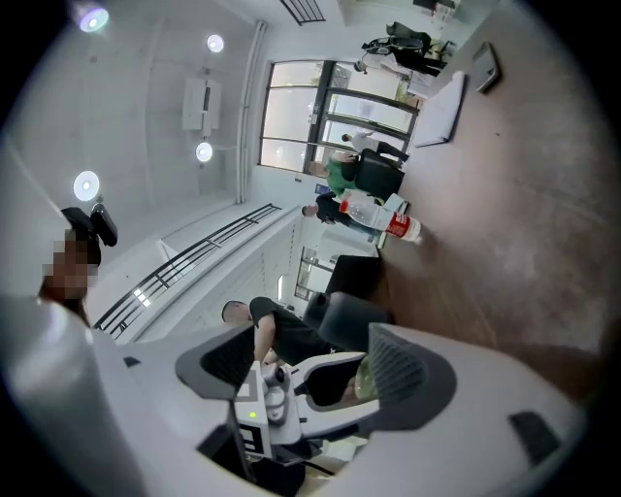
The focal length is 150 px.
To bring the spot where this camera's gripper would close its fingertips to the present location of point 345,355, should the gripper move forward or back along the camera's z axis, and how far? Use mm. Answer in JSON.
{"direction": "forward", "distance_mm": 70}

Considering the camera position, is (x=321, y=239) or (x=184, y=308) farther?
(x=321, y=239)

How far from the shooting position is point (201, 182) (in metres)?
3.72

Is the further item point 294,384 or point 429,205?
point 429,205

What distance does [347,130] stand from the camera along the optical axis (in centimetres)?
321.0

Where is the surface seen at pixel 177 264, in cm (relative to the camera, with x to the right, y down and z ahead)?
(-264.4, 24.6, 225.5)

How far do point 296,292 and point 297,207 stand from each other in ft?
12.37

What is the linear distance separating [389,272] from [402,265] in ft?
0.26

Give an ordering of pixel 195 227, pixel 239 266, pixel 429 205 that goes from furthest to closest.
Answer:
1. pixel 195 227
2. pixel 239 266
3. pixel 429 205

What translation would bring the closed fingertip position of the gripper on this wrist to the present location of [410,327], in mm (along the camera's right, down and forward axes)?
(203, 98, 133)

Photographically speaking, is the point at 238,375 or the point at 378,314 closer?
the point at 238,375

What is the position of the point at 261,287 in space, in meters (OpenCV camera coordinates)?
(-1.420, 1.006, 3.910)

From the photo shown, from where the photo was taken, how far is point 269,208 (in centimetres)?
446.1

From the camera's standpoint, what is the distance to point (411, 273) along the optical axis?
0.32 metres

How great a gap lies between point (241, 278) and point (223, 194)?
11.587ft

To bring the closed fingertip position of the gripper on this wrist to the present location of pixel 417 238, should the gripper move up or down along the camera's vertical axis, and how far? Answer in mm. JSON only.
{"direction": "up", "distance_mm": 89}

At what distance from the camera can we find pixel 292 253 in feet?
17.04

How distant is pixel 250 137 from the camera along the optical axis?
11.948 feet

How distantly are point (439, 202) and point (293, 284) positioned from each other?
19.628ft

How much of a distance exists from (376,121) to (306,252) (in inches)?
178.91

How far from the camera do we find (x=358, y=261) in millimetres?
548

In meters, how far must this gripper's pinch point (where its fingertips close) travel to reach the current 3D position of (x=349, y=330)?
0.26

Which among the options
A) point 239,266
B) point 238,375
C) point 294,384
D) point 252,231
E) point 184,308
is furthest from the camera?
point 252,231

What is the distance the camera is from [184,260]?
2.36 m

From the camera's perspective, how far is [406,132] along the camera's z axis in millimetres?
2696

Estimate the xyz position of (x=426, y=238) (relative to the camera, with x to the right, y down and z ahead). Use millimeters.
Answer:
(272, -32, 295)

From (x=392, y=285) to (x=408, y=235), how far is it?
0.16 m
